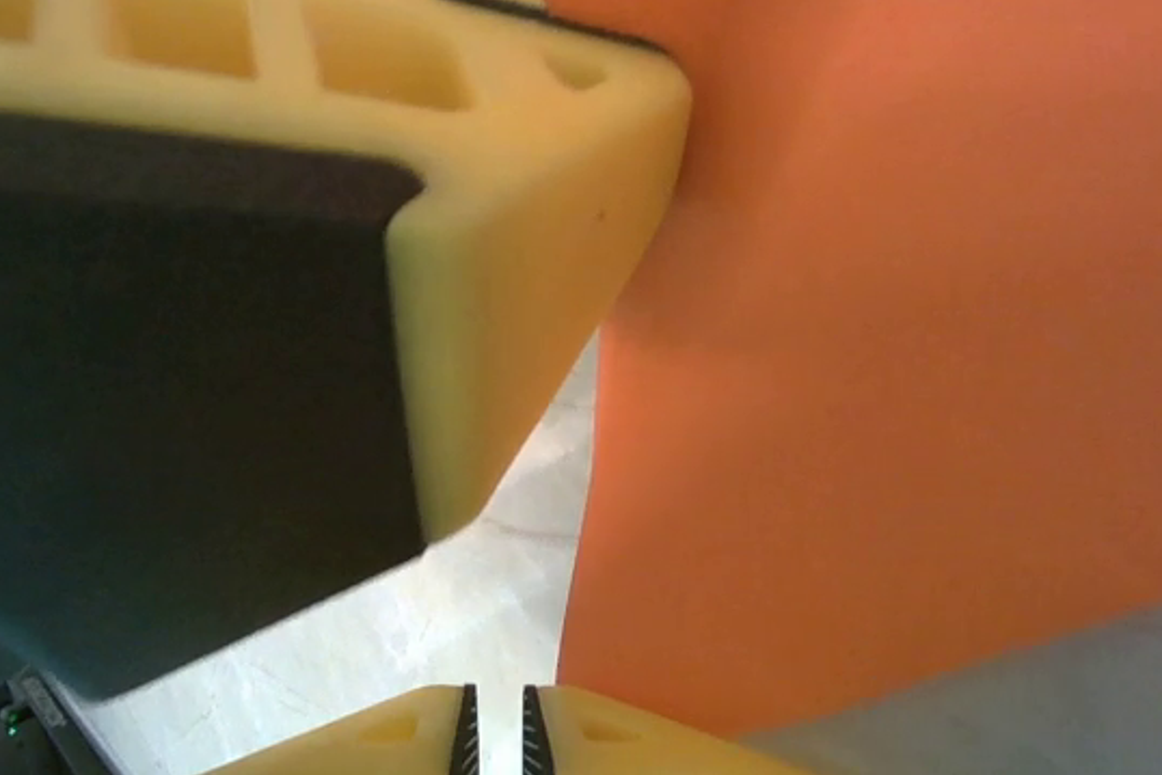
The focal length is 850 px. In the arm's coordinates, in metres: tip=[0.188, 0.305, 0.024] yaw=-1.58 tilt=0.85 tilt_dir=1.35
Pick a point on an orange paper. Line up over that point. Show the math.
Orange paper: pixel (893, 463)
Where the gripper would land: (564, 688)
Gap right in the picture: about 0.032 m
Gap up in the picture: about 0.036 m
Picture right, in the arm's axes = (cos(yaw), sin(yaw)) = (cos(-1.58), sin(-1.58)) = (-0.009, -1.000)
Picture up, in the arm's axes = (-sin(yaw), cos(yaw)) = (1.000, -0.009)
Move = gap right * picture right + gap up * picture up = 0.032 * (-0.009, -1.000) + 0.036 * (1.000, -0.009) = (0.036, -0.032) m
Goal = tip + move = (0.188, 0.305) + (0.036, -0.032) = (0.224, 0.273) m
Length of the move = sqrt(0.036^2 + (-0.032)^2) = 0.048 m
Already lined up (within 0.02 m)? 0.048 >= 0.02, so no
